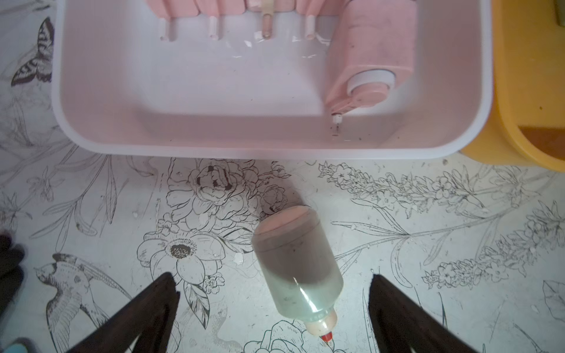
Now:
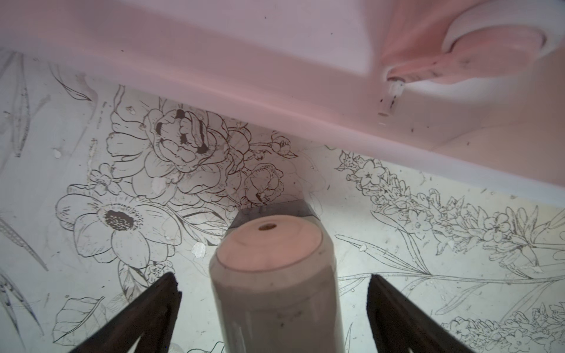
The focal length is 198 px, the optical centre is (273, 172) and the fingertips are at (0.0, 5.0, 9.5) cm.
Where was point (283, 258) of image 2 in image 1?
[288, 219]
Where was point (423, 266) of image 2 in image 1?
[401, 229]
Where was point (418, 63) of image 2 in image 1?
[342, 103]
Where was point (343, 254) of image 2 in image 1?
[340, 235]
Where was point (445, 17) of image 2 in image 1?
[343, 82]
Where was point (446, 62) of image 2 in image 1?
[353, 101]
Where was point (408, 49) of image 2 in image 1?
[336, 97]
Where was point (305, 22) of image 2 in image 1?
[275, 96]
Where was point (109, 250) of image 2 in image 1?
[175, 275]
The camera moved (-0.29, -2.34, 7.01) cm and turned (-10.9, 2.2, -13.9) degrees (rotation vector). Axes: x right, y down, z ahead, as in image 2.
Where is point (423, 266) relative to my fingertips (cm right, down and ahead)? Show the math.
Match in image 1: (401, 229)
Lens distortion: small
With the camera's turn undone = (401, 229) rotated by (10.9, -2.2, 13.9) degrees = (373, 215)
Disparity in y = 215 - 266 = -51 px
Pixels from centre = 215 - 172 = 43 px
Depth = (focal length * move down - pixels from centre * move ahead) / disparity = (198 * (-2.34) - 43 * 7.01) / (-51) = (-463.32 - 301.43) / (-51) = -764.75 / (-51) = 15.0 cm
Right of the camera ~ 11.5 cm
Down from the camera ~ 6.7 cm
From the fingertips = (right, down, depth) - fingertips = (11.5, 6.7, 15.0) - (0.0, 5.0, 9.5) = (11.5, 1.7, 5.5) cm
Between the fingers? no
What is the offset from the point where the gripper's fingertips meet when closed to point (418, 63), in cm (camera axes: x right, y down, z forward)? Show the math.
Match in image 1: (342, 103)
Lens distortion: small
With the camera's turn undone = (342, 103) rotated by (10.9, -2.2, 13.9) degrees = (359, 79)
Disparity in x = 359 - 418 = -59 px
Pixels from centre = 359 - 273 = 86 px
Depth = (focal length * move right - pixels from centre * move ahead) / disparity = (198 * (-0.29) - 86 * 7.01) / (-59) = (-57.42 - 602.86) / (-59) = -660.28 / (-59) = 11.2 cm
Right of the camera ~ 8.3 cm
Down from the camera ~ -5.8 cm
From the fingertips = (right, down, depth) - fingertips = (8.3, -5.8, 11.2) - (0.0, 5.0, 9.5) = (8.3, -10.8, 1.7) cm
Between the fingers? no
